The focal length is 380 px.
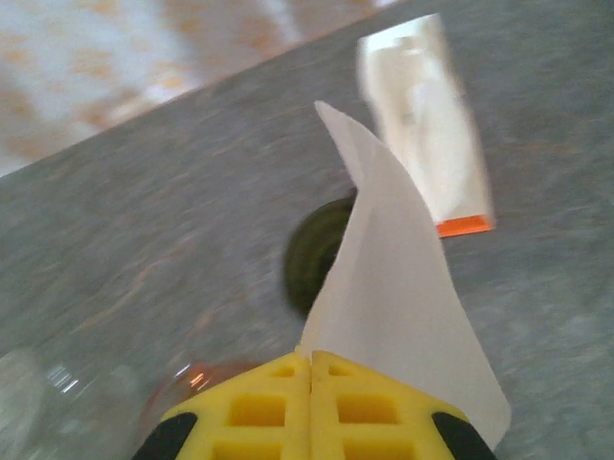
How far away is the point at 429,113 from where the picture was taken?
0.919 feet

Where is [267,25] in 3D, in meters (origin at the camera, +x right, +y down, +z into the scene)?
(-0.052, -0.267, 0.495)

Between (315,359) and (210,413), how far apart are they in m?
0.027

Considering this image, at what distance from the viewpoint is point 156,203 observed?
49.8 cm

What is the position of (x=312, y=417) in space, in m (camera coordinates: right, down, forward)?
(0.001, 0.030, 0.062)

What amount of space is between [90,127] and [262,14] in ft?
1.083

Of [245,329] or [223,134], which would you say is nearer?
[245,329]

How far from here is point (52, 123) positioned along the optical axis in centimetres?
58.5

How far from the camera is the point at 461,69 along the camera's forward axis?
40.6cm

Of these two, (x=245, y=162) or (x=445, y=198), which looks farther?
(x=245, y=162)

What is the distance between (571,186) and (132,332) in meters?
0.460

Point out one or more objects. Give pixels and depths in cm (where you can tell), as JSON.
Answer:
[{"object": "white paper coffee filter", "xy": [397, 299]}, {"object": "dark green dripper", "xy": [311, 257], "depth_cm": 30.3}]

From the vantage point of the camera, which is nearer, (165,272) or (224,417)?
(224,417)

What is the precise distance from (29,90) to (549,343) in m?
0.681

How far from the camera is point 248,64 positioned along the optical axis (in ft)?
1.768

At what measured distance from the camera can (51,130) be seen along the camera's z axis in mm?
598

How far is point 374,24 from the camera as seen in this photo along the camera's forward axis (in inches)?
18.96

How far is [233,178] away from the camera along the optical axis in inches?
18.32
